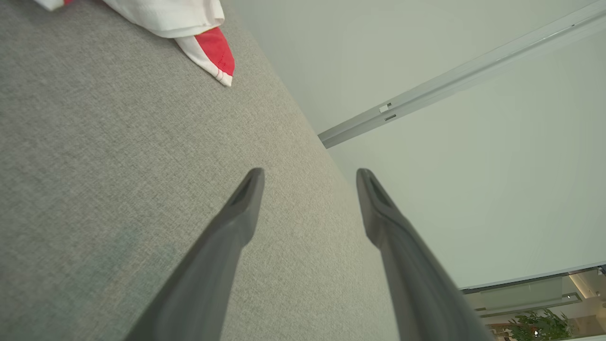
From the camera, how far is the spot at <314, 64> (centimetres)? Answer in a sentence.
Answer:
The range from the camera to the spot at <314, 64> is 63.4 cm.
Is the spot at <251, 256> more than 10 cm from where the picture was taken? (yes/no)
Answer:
Yes
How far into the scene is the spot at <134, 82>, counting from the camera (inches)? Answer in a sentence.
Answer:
The spot at <134, 82> is at a depth of 6.0 in.
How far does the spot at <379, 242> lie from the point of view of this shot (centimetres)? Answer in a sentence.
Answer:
The z-distance from the camera to the spot at <379, 242> is 8.2 cm.
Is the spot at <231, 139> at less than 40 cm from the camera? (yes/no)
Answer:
Yes
